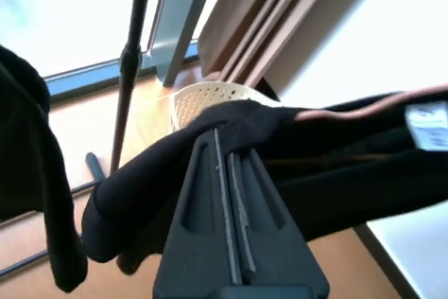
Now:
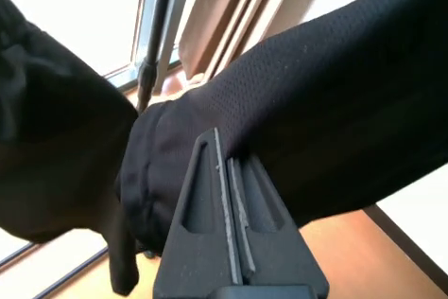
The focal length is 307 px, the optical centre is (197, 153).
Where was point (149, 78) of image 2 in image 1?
[130, 66]
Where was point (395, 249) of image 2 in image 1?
[389, 288]
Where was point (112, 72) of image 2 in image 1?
hidden
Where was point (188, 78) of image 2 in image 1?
[203, 74]
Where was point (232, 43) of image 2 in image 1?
[251, 45]
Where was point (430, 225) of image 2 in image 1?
[431, 271]
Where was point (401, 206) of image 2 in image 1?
[402, 245]
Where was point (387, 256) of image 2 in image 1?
[378, 294]
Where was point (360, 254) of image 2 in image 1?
[350, 286]
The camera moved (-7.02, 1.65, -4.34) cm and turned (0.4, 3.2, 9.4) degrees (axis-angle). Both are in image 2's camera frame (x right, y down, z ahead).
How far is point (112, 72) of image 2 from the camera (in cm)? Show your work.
Same point in image 1: hidden, so can't triangulate
Estimated depth ≈ 144.9 cm
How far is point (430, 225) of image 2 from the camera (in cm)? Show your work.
Same point in image 1: (431, 271)
Lens distortion: small
With the camera's turn undone = (431, 271) rotated by (-0.4, -3.2, -9.4) degrees = (421, 232)
Disparity in x = 421 - 430 = -9 px, too small to triangulate
Estimated depth ≈ 129.3 cm
